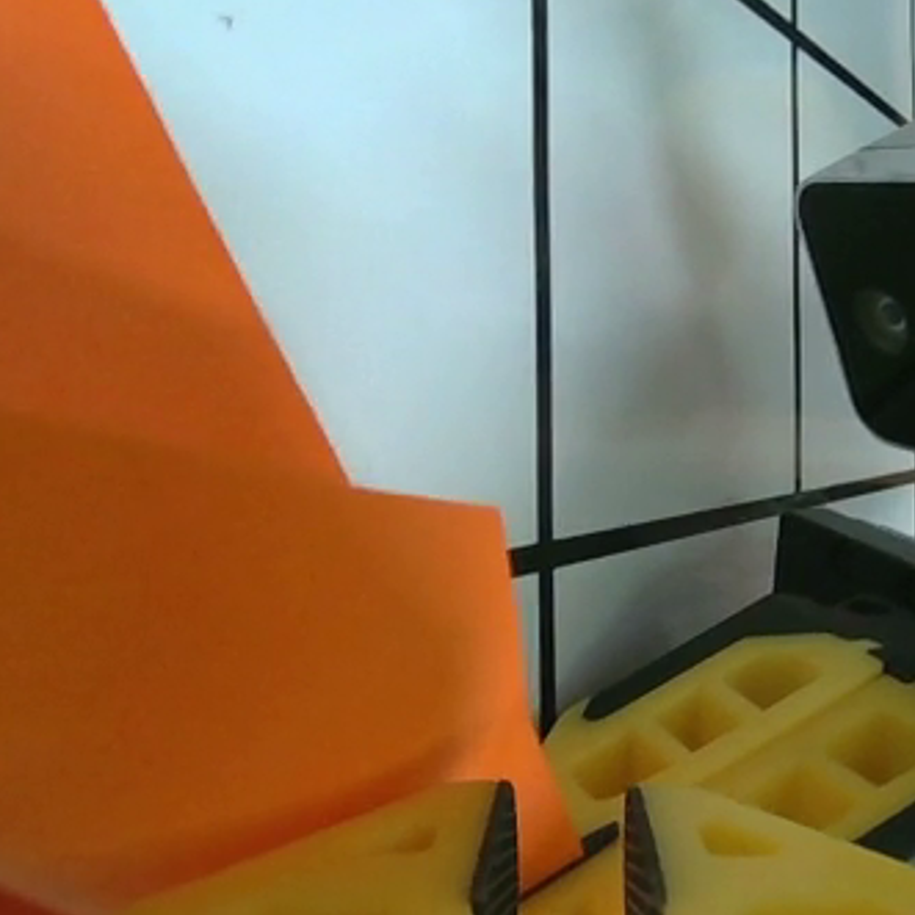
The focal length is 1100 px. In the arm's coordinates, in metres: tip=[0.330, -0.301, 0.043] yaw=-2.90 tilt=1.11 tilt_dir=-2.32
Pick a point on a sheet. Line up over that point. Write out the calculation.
Sheet: at (9, 457)
Spot straight below the gripper: (358, 792)
Error right in the image ≈ -0.033 m
Error up in the image ≈ 0.032 m
Image right, in the arm's axes = (cos(yaw), sin(yaw)) = (cos(-2.90), sin(-2.90)) = (-0.971, -0.239)
Image up, in the arm's axes = (-sin(yaw), cos(yaw)) = (0.239, -0.971)
Move = error right * image right + error up * image up = -0.033 * (-0.971, -0.239) + 0.032 * (0.239, -0.971) = (0.040, -0.023) m
New position = tip + move = (0.330, -0.301) + (0.040, -0.023) = (0.370, -0.324) m
Distance to move = sqrt(0.040^2 + (-0.023)^2) = 0.046 m
Already lined up (within 0.02 m)? 0.046 >= 0.02, so no
